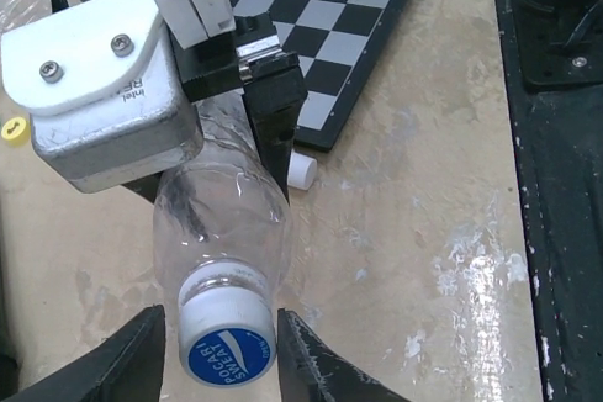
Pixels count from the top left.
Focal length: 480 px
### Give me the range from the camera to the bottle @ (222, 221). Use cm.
17.0 centimeters

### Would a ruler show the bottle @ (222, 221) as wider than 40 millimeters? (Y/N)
Y

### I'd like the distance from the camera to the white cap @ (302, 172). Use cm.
36.4 centimeters

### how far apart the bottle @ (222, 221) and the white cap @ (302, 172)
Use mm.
205 millimeters

